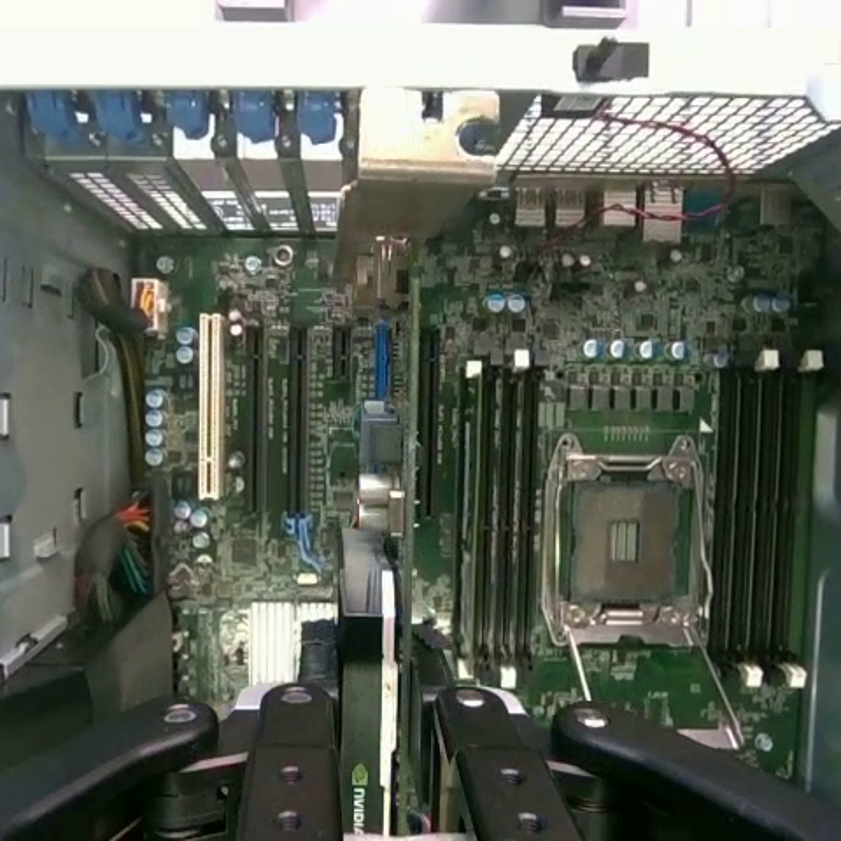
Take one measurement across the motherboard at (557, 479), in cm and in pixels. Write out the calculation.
Real size: about 31.2 cm
Edges: (149, 468), (804, 487)
Apparent size = sqrt((804 - 149)^2 + (487 - 468)^2) = 655 px
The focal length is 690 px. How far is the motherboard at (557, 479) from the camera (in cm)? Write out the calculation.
Distance = focal length * real size / apparent size = 690 * 31.2 / 655 = 32.9 cm
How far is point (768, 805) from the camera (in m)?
0.079
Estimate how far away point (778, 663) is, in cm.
32.2
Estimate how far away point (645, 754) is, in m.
0.090
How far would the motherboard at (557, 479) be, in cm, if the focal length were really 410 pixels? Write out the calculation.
Distance = focal length * real size / apparent size = 410 * 31.2 / 655 = 19.5 cm
